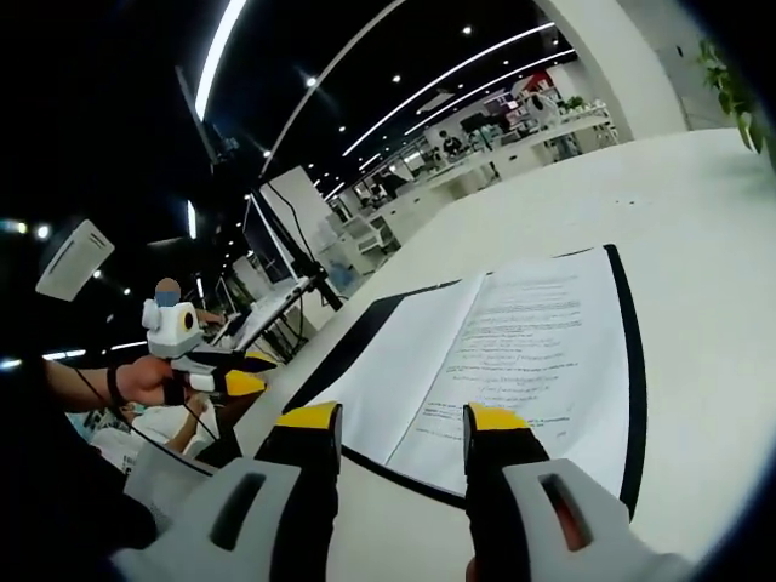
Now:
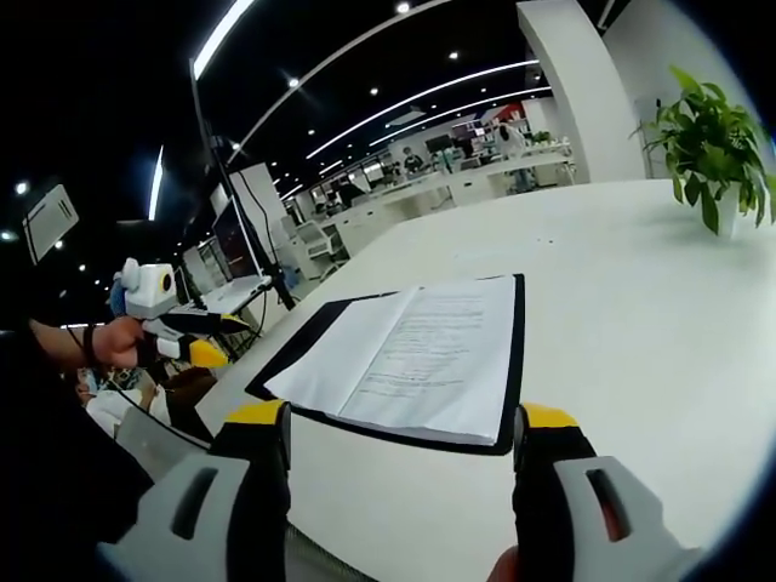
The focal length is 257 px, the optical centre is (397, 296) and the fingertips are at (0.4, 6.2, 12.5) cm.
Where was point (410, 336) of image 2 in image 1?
[483, 344]
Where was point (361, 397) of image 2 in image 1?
[420, 437]
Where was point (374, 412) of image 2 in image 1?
[437, 464]
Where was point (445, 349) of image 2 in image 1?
[536, 361]
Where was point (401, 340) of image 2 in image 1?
[472, 349]
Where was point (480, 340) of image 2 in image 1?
[583, 341]
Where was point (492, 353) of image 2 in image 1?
[606, 362]
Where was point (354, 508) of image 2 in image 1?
out of view
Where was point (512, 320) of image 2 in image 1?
[618, 306]
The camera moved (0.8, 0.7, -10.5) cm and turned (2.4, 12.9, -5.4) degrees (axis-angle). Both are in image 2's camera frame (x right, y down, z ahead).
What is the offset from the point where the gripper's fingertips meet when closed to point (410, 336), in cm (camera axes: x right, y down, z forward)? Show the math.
In image 1: (483, 344)
Lens distortion: small
Corrected for the turn = (483, 344) rotated by (-2.4, -12.9, 5.4) degrees = (418, 358)
Parallax in y = 358 − 336 = 22 px
Pixels from centre = 358 − 296 = 62 px
Depth = (focal length × move down − pixels from centre × move ahead) ÷ parallax = (257 × 0.7 − 62 × (-10.5)) ÷ 22 = (179.9 − (-651)) ÷ 22 = 830.9 ÷ 22 = 37.8 cm
Right of the camera = (x − centre x) × depth ÷ focal length = (410 − 397) × 37.8 ÷ 257 = 1.9 cm
Down from the camera = (y − centre y) × depth ÷ focal length = (336 − 296) × 37.8 ÷ 257 = 5.9 cm
Offset = (right, down, depth) − fingertips = (1.9, 5.9, 37.8) − (0.4, 6.2, 12.5) = (1.5, -0.3, 25.3) cm
Between the fingers? no
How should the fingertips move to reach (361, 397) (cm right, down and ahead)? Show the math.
In image 1: (420, 437)
Lens distortion: too large to triangulate
Depth by eye ≈ 30.0 cm
Right of the camera ≈ -4.5 cm
Down from the camera ≈ 12.5 cm
Offset = (right, down, depth) − fingertips = (-4.5, 12.5, 30.0) − (0.4, 6.2, 12.5) = (-4.9, 6.3, 17.5) cm
Between the fingers? no
